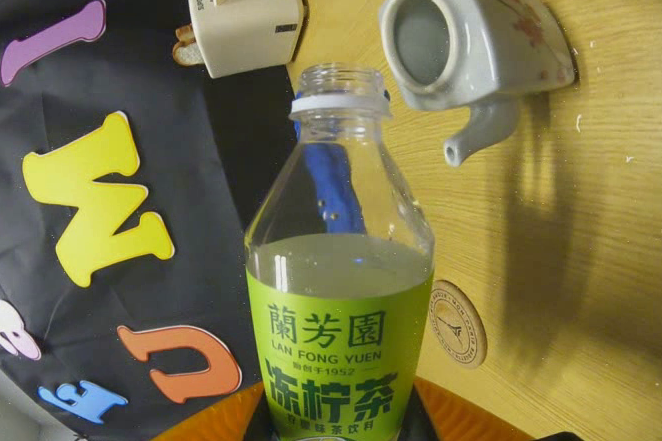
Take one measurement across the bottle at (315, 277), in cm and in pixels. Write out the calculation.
Physical size ≈ 5.3 cm
Opposite edges: (247, 275), (432, 282)
Size in the image = √((432 − 247)² + (282 − 275)²) = 185 px
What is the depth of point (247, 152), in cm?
61.3
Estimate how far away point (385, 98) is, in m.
0.090
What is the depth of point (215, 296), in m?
0.676
